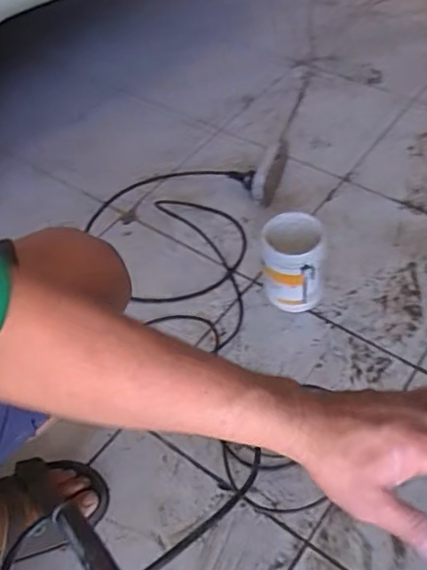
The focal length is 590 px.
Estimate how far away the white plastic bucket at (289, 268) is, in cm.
92.0
